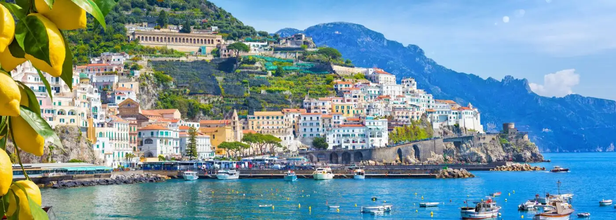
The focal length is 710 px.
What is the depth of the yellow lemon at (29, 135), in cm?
184.0
